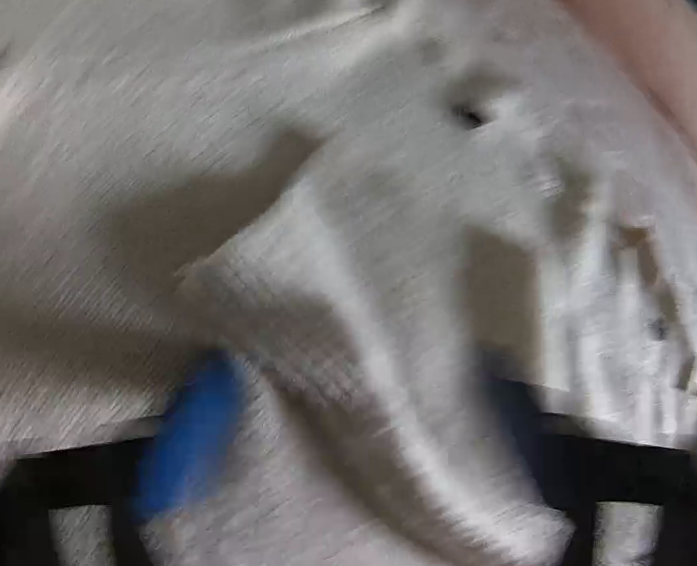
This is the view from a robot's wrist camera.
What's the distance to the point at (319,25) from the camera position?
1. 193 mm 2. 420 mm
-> 1. 193 mm
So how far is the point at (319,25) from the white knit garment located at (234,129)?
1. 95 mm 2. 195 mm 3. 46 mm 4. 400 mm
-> 1. 95 mm
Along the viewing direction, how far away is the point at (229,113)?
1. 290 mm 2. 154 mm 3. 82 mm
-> 2. 154 mm
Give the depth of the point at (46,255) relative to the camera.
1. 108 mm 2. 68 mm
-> 1. 108 mm
